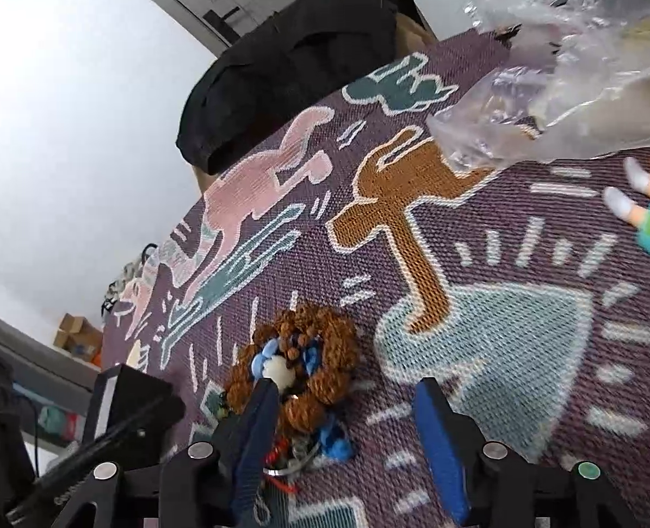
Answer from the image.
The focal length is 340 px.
**Question:** Please report the distance between the lens and the brown coil at column 297, row 368.
**Answer:** 18.1 centimetres.

**Question:** What's the depth of pixel column 201, row 32 in this frame?
**Answer:** 118.0 centimetres.

**Question:** Between pixel column 91, row 163 and pixel column 306, row 352, which is nearer the lens?
**Answer:** Pixel column 306, row 352.

**Question:** Please identify which of pixel column 531, row 123 and pixel column 137, row 112 is nearest the camera.
**Answer:** Pixel column 531, row 123.

**Question:** Say the depth of pixel column 383, row 371.
**Answer:** 16.8 centimetres.

